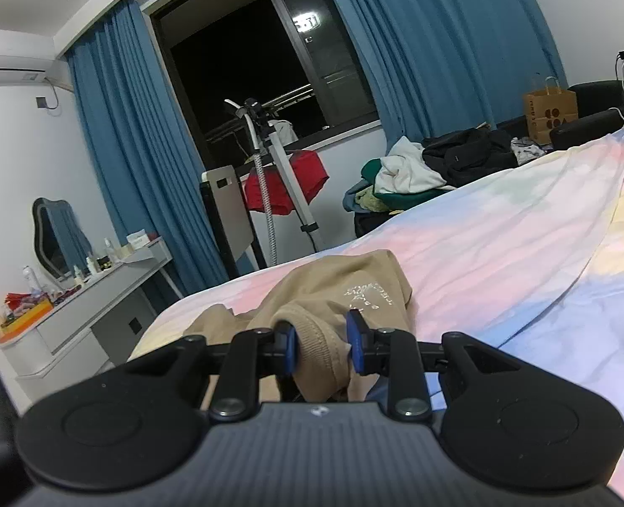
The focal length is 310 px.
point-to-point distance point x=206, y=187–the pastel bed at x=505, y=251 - 95.7 cm
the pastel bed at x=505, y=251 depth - 39.1 cm
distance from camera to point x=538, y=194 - 47.5 cm
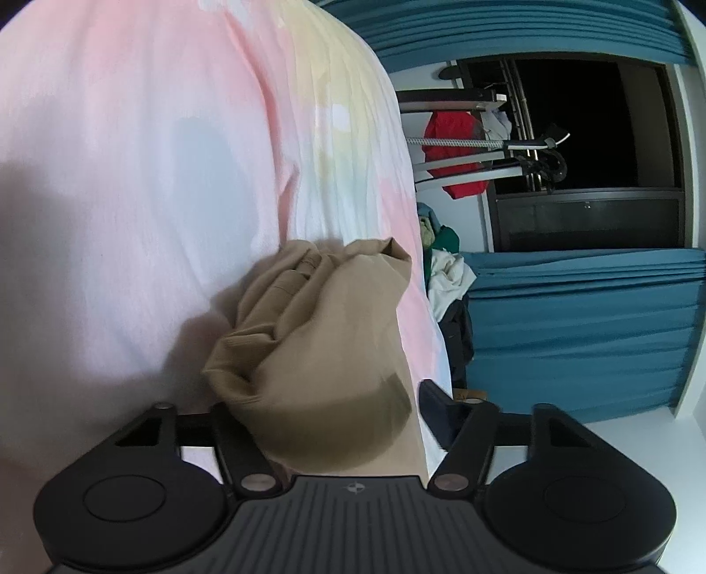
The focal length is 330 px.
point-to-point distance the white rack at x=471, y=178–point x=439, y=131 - 27.4 cm
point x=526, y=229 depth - 170.2 cm
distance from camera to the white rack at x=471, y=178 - 102.5 cm
